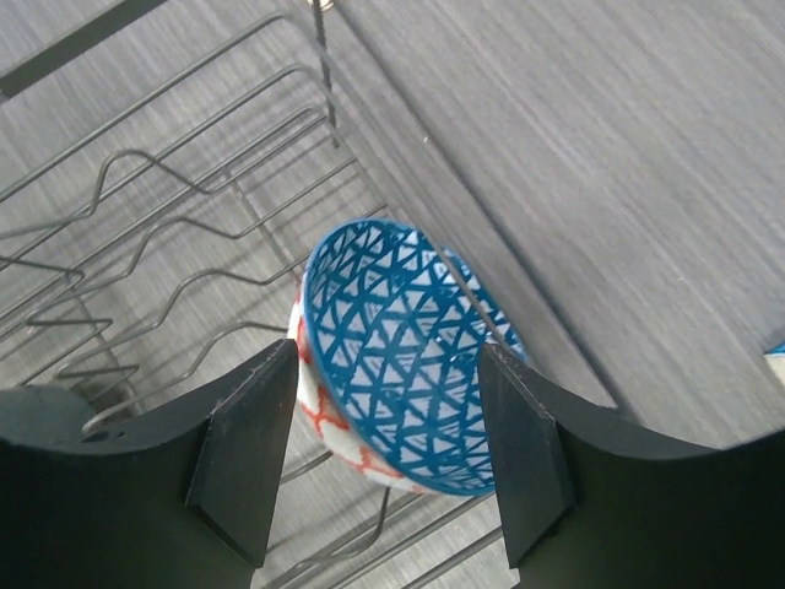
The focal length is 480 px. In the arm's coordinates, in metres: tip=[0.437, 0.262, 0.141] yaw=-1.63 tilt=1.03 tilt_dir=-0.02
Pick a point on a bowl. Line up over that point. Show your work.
Bowl: pixel (396, 334)
Going straight down, the gripper lands at: (400, 357)
Gap right in the image ≈ -0.002 m
Gap up in the image ≈ 0.011 m
Image right, in the arm's axes = (cos(yaw), sin(yaw)) = (cos(-1.63), sin(-1.63)) = (-0.059, -0.998)
Image up, in the arm's axes = (-sin(yaw), cos(yaw)) = (0.998, -0.059)
Move = gap right × image right + gap up × image up = -0.002 × (-0.059, -0.998) + 0.011 × (0.998, -0.059) = (0.011, 0.001) m
Target = tip + move = (0.437, 0.262) + (0.011, 0.001) = (0.448, 0.263) m
Distance to move = √(0.011² + 0.001²) = 0.011 m
Lined up before moving (within 0.02 m)? 0.011 < 0.02, so yes
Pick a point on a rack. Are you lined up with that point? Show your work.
Rack: pixel (229, 201)
Going straight down, the gripper lands at: (400, 357)
Gap right in the image ≈ -0.104 m
Gap up in the image ≈ 0.092 m
Image right, in the arm's axes = (cos(yaw), sin(yaw)) = (cos(-1.63), sin(-1.63)) = (-0.059, -0.998)
Image up, in the arm's axes = (-sin(yaw), cos(yaw)) = (0.998, -0.059)
Move = gap right × image right + gap up × image up = -0.104 × (-0.059, -0.998) + 0.092 × (0.998, -0.059) = (0.098, 0.098) m
Target = tip + move = (0.437, 0.262) + (0.098, 0.098) = (0.535, 0.360) m
Distance to move = √(0.098² + 0.098²) = 0.139 m
Lined up (within 0.02 m)? 0.139 ≥ 0.02, so no
